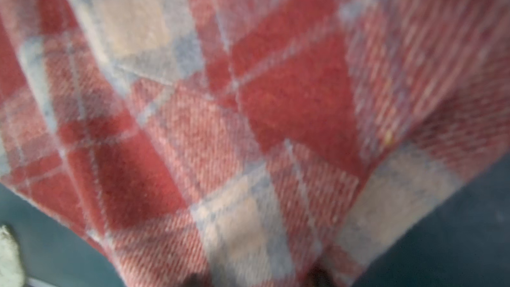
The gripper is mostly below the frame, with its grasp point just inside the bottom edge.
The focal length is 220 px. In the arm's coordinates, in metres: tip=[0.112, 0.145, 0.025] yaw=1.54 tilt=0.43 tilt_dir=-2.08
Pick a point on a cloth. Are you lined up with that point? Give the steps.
Cloth: pixel (238, 124)
Spot straight below the gripper: (251, 285)
Offset right in the picture ≈ -0.007 m
Offset up in the picture ≈ 0.065 m
Picture right, in the arm's axes = (cos(yaw), sin(yaw)) = (cos(1.54), sin(1.54)) = (0.031, 1.000)
Picture up, in the arm's axes = (-sin(yaw), cos(yaw)) = (-1.000, 0.031)
Move = offset right * picture right + offset up * picture up = -0.007 * (0.031, 1.000) + 0.065 * (-1.000, 0.031) = (-0.065, -0.005) m
Target = tip + move = (0.112, 0.145) + (-0.065, -0.005) = (0.047, 0.140) m
Length of the move = sqrt((-0.065)^2 + (-0.005)^2) = 0.065 m
Lined up (within 0.02 m)? 0.065 >= 0.02, so no
